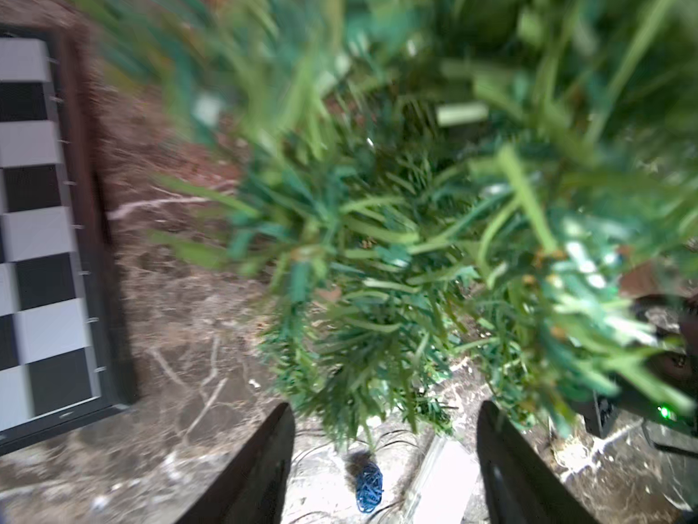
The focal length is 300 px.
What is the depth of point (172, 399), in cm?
23.7
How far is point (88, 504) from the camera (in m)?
0.208
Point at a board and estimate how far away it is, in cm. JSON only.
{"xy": [45, 367], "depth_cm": 19.4}
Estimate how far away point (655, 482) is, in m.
0.403
